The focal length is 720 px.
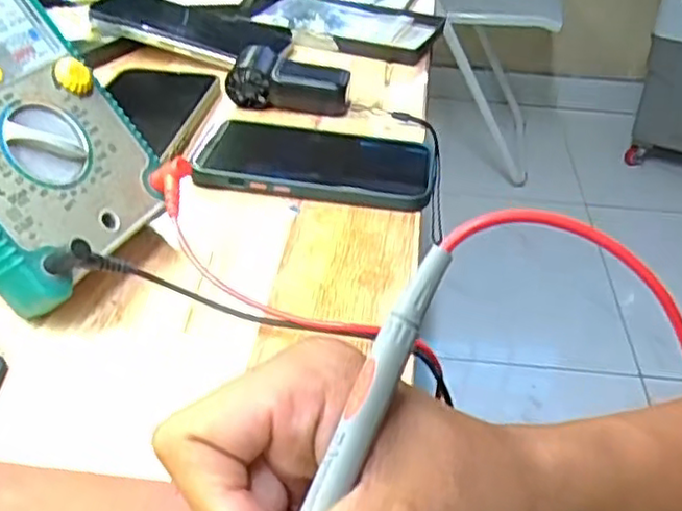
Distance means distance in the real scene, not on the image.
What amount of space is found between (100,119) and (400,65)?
32.7 cm

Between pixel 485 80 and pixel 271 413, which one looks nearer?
pixel 271 413

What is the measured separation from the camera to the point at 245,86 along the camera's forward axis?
532 millimetres

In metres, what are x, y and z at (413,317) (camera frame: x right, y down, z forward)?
(0.019, 0.016, 0.191)

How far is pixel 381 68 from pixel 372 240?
0.282 m

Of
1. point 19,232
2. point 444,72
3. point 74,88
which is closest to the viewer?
point 19,232

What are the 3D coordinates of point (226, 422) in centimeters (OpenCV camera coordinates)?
(-3.0, 4.4, 18.7)

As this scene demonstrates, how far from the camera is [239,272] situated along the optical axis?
0.429m

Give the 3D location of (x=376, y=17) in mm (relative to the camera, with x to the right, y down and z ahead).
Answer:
(35, -231, 698)

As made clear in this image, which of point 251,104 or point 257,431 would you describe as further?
point 251,104

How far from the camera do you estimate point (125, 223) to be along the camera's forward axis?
361 mm

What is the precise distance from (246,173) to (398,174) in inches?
4.19

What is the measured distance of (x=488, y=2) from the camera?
68.79 inches

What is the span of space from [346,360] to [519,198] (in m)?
1.940

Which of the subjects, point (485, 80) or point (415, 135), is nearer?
point (415, 135)

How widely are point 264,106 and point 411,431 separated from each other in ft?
1.253

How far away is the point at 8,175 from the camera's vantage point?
1.047 ft

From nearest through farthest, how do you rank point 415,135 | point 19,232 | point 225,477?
point 225,477 < point 19,232 < point 415,135

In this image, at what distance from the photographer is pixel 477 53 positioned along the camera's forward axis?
8.111 ft

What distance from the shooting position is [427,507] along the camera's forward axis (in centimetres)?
18.4

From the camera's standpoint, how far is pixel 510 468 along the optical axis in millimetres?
213

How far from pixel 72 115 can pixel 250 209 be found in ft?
0.413

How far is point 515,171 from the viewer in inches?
82.63
